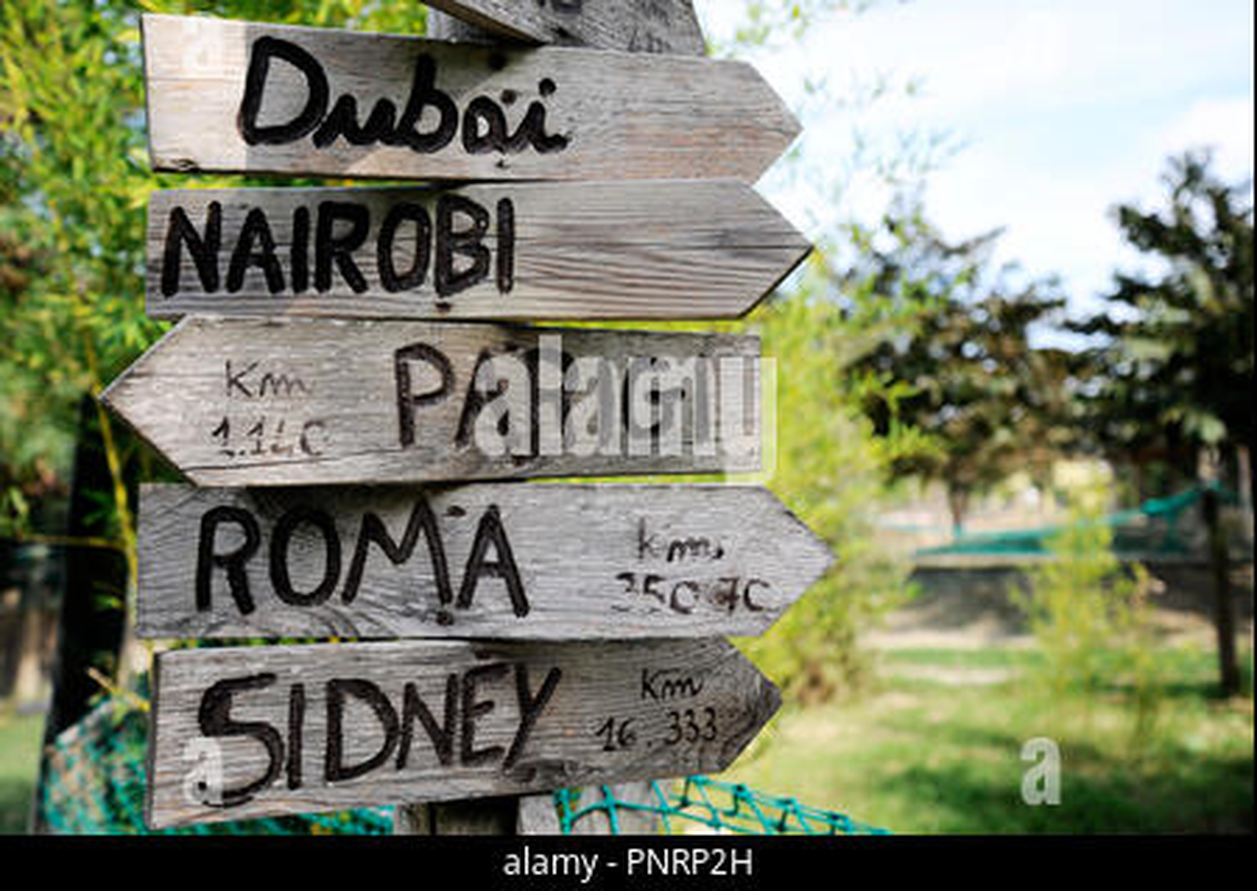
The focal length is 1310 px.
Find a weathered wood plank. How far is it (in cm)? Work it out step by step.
Location: (467, 562)
Edges: (143, 562), (831, 557)
Span in pixels = √((831 - 143)² + (562 - 557)²) = 688 px
True span ≈ 55.0 cm
Distance = focal length · true span / span in pixels = 1310 · 55.0 / 688 = 104.7 cm
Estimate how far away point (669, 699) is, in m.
1.114
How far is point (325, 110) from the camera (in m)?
1.032
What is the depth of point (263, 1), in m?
1.541
